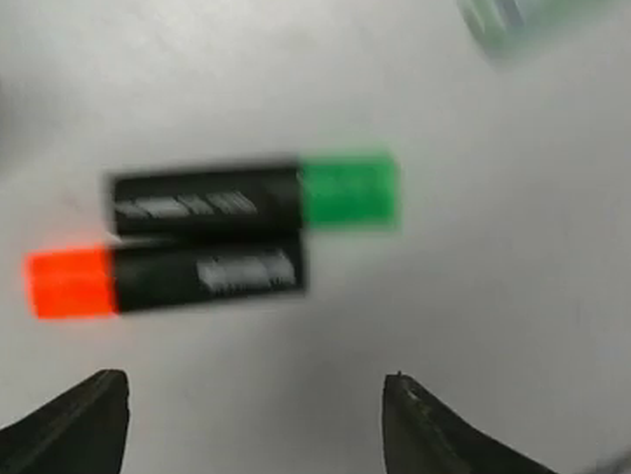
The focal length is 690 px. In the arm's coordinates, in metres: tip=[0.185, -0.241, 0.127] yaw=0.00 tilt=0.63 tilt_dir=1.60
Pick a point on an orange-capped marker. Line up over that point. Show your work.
Orange-capped marker: at (89, 279)
Where the gripper would land: (271, 281)
Error right in the image ≈ -0.067 m
Error up in the image ≈ 0.001 m
Image right, in the arm's axes = (cos(yaw), sin(yaw)) = (cos(0.00), sin(0.00)) = (1.000, 0.000)
Image up, in the arm's axes = (-sin(yaw), cos(yaw)) = (0.000, 1.000)
Move = error right × image right + error up × image up = -0.067 × (1.000, 0.000) + 0.001 × (0.000, 1.000) = (-0.067, 0.001) m
New position = tip + move = (0.185, -0.241) + (-0.067, 0.001) = (0.118, -0.240) m
Length of the move = √((-0.067)² + 0.001²) = 0.067 m
Lined up before the move (within 0.02 m)? 0.067 ≥ 0.02, so no
